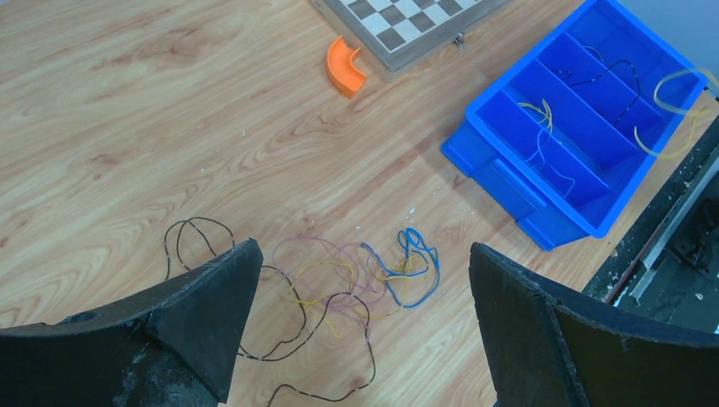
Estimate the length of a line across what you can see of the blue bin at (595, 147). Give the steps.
Real size ≈ 19.7 cm
Edges: (518, 62), (641, 180)
Size in pixels = √((641 - 518)² + (180 - 62)²) = 170 px
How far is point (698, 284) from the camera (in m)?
0.481
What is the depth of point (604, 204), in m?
0.415
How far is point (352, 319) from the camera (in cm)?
38.3
